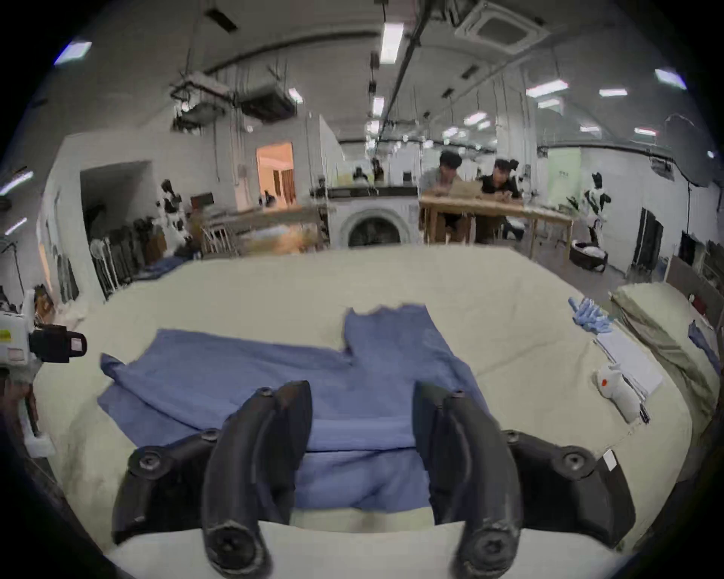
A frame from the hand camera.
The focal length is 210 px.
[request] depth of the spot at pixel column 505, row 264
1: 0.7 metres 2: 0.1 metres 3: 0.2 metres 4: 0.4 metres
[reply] 1
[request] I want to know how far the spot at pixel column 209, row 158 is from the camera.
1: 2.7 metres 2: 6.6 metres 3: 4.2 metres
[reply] 3
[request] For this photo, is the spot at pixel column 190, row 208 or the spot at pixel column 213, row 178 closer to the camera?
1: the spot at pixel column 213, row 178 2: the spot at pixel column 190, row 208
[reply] 2
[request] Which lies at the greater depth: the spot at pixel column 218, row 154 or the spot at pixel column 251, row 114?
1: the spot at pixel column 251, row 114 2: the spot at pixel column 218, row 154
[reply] 2
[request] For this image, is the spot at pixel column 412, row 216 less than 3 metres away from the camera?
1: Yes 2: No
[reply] 1
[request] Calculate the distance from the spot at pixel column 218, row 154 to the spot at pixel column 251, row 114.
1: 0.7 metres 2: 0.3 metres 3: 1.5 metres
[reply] 3
